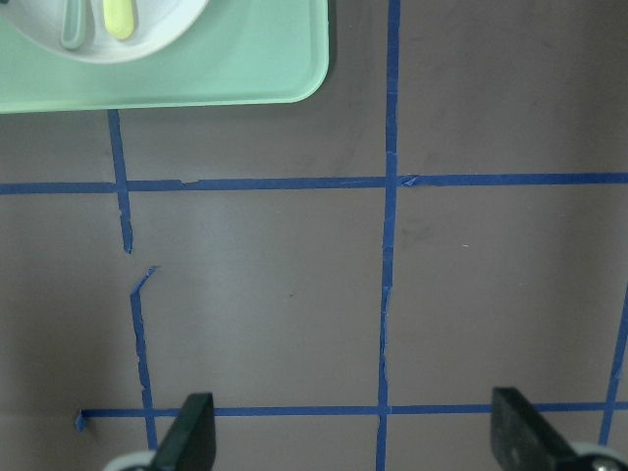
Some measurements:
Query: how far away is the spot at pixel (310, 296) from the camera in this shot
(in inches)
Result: 17.4 inches
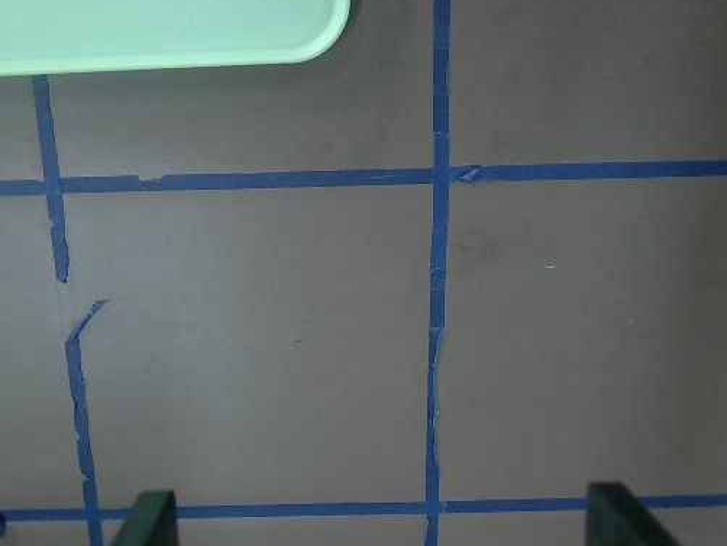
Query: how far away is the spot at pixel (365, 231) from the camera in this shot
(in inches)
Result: 17.0 inches
